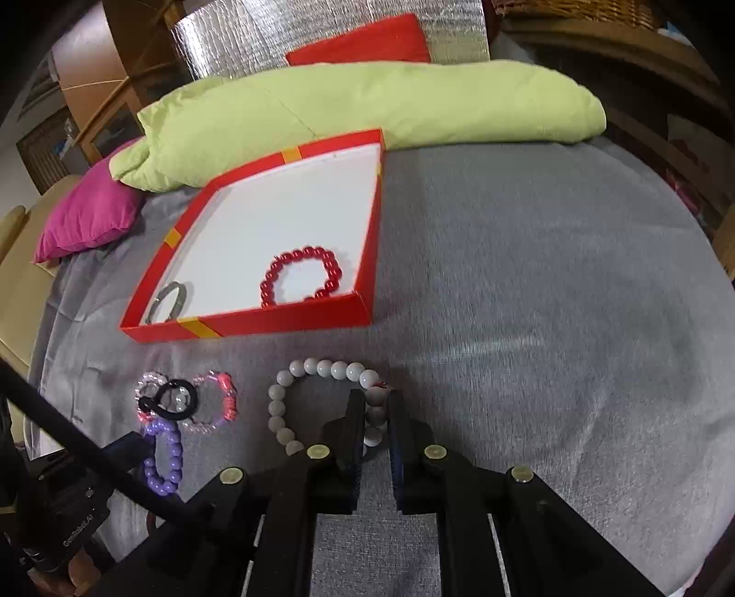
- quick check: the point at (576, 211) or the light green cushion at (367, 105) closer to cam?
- the point at (576, 211)
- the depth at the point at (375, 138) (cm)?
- Approximately 29.3 centimetres.
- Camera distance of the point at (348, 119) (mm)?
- Roughly 289 millimetres from the viewpoint.
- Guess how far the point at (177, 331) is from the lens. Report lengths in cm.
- Looks like 19.0 centimetres.
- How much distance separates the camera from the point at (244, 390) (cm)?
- Close to 16.1 centimetres.
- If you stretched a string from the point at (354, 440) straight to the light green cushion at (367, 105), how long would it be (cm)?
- Best guess: 36.2 centimetres.
